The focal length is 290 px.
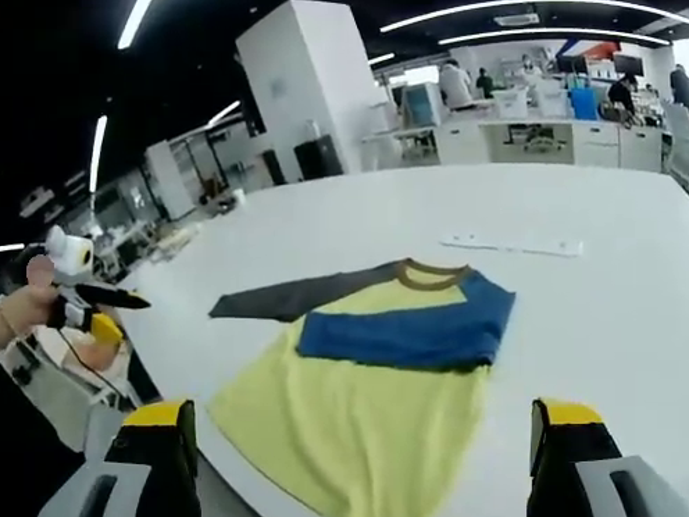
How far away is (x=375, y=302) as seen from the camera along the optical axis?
499mm

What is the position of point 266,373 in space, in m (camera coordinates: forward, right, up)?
(0.428, -0.126, -0.179)

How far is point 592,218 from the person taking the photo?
1.571ft

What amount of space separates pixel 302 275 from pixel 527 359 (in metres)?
0.50

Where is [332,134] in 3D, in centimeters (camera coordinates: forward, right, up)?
(284.6, -13.3, 128.1)

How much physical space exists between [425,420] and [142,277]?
1.46m

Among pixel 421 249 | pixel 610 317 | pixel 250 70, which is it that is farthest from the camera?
pixel 250 70

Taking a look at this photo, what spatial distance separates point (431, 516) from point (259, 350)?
390 millimetres

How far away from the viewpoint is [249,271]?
79.3cm

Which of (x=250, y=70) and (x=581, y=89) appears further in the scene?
(x=250, y=70)

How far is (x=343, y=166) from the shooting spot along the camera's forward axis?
9.810 feet

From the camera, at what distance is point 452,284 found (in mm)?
467

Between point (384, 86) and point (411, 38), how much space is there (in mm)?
1374

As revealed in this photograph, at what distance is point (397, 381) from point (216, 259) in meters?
0.85

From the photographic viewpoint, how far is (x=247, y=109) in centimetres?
329.9

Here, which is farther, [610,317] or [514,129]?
[514,129]

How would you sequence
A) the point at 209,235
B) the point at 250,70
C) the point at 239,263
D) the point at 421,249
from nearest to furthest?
the point at 421,249 → the point at 239,263 → the point at 209,235 → the point at 250,70

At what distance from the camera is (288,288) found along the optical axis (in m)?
0.64

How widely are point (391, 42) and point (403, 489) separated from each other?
21.993 feet

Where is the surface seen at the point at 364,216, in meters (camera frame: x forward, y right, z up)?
(0.864, 0.059, 0.125)

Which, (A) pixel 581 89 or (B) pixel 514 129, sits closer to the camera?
(A) pixel 581 89

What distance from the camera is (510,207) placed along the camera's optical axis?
63.9 centimetres

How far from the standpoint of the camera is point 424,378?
1.089ft
